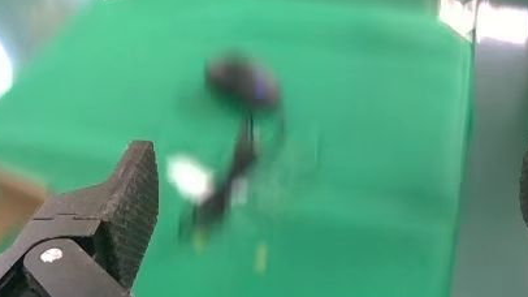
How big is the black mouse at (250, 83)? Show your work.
Actual size: about 9.4 cm
Opposite edges: (208, 65), (280, 97)
Size in the image = sqrt((280 - 208)^2 + (97 - 65)^2) = 79 px
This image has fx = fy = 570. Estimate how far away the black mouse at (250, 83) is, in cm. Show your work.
Distance from the camera = focal length * actual size / size in the image = 570 * 9.4 / 79 = 67.8 cm
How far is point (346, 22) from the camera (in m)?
0.731
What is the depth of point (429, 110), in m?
0.623
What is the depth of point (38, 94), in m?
0.654
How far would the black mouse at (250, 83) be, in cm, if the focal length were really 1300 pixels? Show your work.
Distance from the camera = focal length * actual size / size in the image = 1300 * 9.4 / 79 = 154.7 cm
